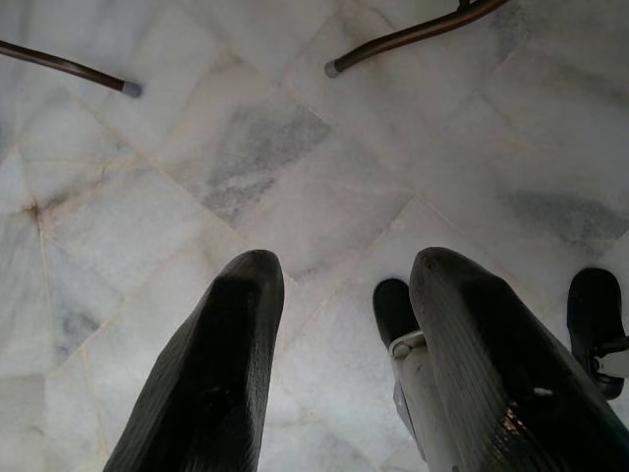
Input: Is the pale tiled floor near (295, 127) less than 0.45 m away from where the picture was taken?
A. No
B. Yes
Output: A.
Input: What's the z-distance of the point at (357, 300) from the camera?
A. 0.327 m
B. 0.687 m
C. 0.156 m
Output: B.
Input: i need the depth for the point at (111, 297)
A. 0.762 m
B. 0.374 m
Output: A.
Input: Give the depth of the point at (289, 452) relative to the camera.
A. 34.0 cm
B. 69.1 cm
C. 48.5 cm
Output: B.
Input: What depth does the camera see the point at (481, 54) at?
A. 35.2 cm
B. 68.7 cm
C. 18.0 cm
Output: B.
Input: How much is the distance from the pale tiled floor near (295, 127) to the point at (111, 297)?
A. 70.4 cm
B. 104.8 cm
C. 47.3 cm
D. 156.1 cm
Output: C.
